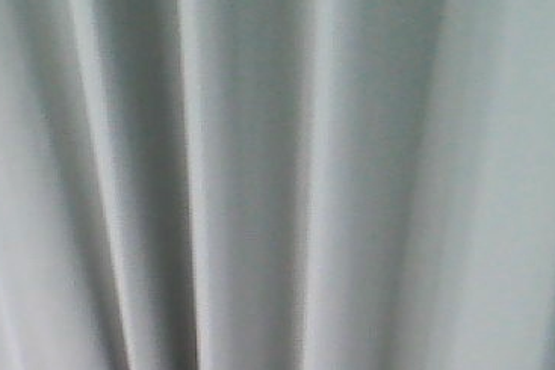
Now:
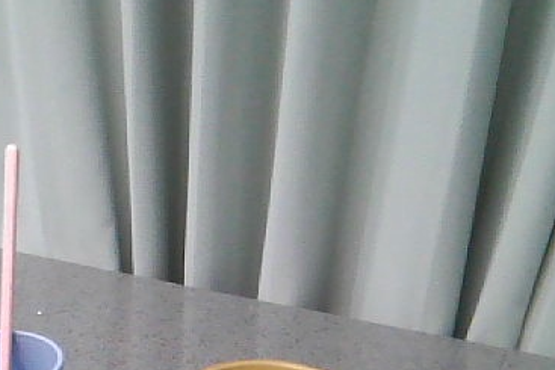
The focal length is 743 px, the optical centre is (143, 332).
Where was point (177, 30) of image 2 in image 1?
[177, 209]
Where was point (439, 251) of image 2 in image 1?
out of view
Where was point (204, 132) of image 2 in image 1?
[218, 331]
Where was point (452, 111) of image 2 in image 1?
[532, 346]
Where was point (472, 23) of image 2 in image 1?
out of view
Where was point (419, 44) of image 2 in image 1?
[485, 261]
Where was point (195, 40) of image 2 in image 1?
[201, 234]
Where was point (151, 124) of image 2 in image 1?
[154, 315]
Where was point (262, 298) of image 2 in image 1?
out of view
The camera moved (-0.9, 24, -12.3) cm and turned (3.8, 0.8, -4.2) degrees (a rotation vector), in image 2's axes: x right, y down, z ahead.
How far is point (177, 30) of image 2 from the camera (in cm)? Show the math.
Same point in image 1: (177, 209)
Lens distortion: small
Without the rotation = (177, 209) rotated by (-3.8, -0.8, 4.2) degrees = (173, 262)
Parallax in y = 262 - 30 = 232 px
Pixels from centre = 262 - 332 = -70 px
Depth = (focal length · move down - pixels from centre · move ahead) / parallax = (743 · 24 - (-70) · (-12.3)) / 232 = (17832 - 861) / 232 = 16971 / 232 = 73.2 cm
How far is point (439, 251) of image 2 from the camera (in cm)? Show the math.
Same point in image 1: out of view, so can't triangulate
Estimated depth ≈ 65.7 cm
